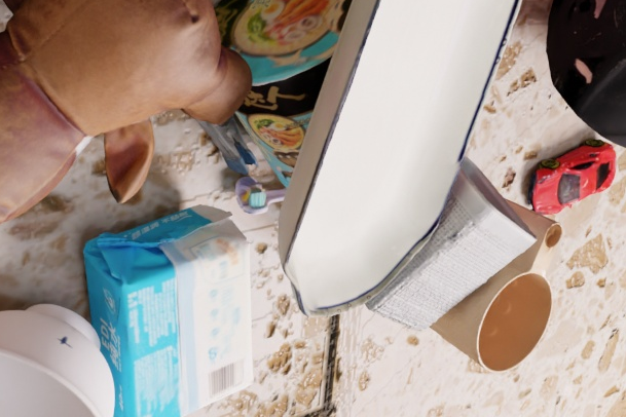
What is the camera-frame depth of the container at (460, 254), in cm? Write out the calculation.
Edge pixels: (483, 173), (385, 318)
Real size parallel to the image plane ≈ 12.7 cm
Apparent size = √((483 − 385)² + (318 − 173)²) = 175 px
Focal length ≈ 940 px
Distance from the camera = focal length × real size ÷ apparent size = 940 × 12.7 ÷ 175 = 68.2 cm
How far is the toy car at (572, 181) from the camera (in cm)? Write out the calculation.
Edge pixels: (528, 198), (616, 155)
Real size parallel to the image plane ≈ 8.8 cm
Apparent size = √((616 − 528)² + (198 − 155)²) = 98 px
Distance from the camera = focal length × real size ÷ apparent size = 940 × 8.8 ÷ 98 = 84.4 cm
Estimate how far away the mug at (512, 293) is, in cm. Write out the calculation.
Edge pixels: (553, 220), (470, 359)
Real size parallel to the image plane ≈ 12.8 cm
Apparent size = √((553 − 470)² + (359 − 220)²) = 162 px
Distance from the camera = focal length × real size ÷ apparent size = 940 × 12.8 ÷ 162 = 74.3 cm
